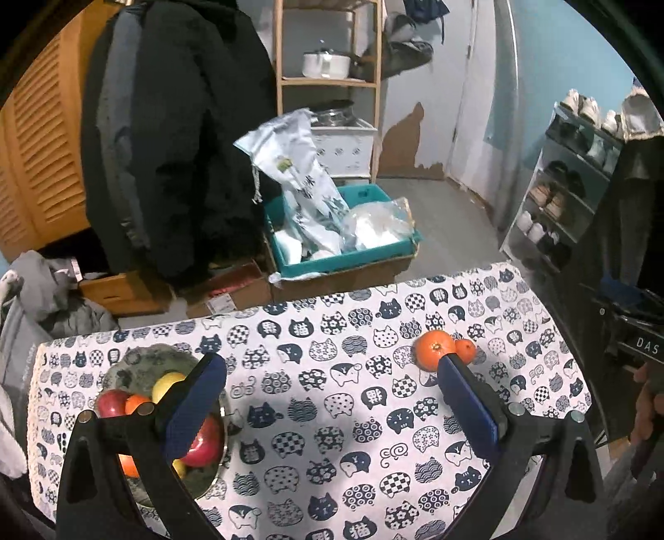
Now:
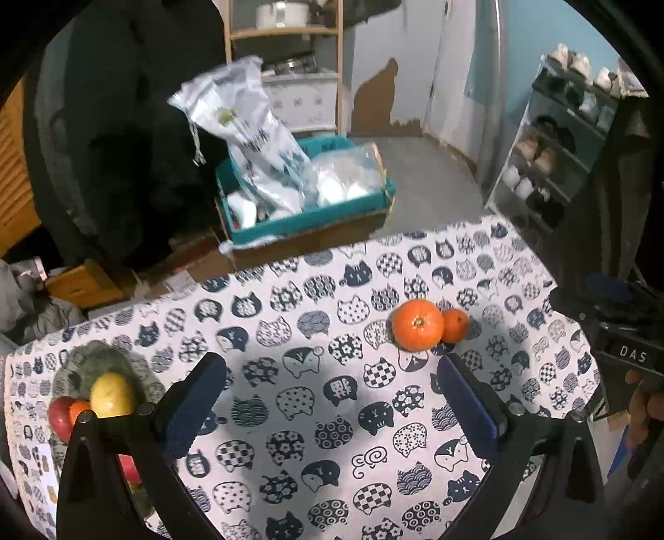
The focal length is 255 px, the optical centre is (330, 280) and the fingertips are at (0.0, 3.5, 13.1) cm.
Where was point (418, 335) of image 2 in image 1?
[436, 357]
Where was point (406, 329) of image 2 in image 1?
[426, 352]
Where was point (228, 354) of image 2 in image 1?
[286, 365]
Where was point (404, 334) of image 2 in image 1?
[425, 356]
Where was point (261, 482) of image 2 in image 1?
[308, 466]
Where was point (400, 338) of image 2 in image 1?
[421, 359]
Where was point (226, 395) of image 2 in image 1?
[284, 396]
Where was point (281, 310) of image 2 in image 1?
[329, 333]
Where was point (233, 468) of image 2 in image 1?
[286, 454]
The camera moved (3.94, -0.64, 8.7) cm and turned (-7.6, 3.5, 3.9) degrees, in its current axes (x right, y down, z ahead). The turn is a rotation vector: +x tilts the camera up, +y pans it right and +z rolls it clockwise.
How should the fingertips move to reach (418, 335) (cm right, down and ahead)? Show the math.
In image 1: (436, 357)
Lens distortion: too large to triangulate
Depth by eye ≈ 26.7 cm
Right of the camera ≈ 9.8 cm
Down from the camera ≈ 6.1 cm
From the fingertips = (right, down, depth) − fingertips = (9.8, 6.1, 26.7) − (0.0, 3.5, 13.1) = (9.8, 2.6, 13.6) cm
Between the fingers? no
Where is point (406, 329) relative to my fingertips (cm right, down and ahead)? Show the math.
In image 1: (426, 352)
Lens distortion: too large to triangulate
Depth by eye ≈ 27.3 cm
Right of the camera ≈ 8.5 cm
Down from the camera ≈ 5.5 cm
From the fingertips = (right, down, depth) − fingertips = (8.5, 5.5, 27.3) − (0.0, 3.5, 13.1) = (8.5, 2.0, 14.2) cm
Between the fingers? no
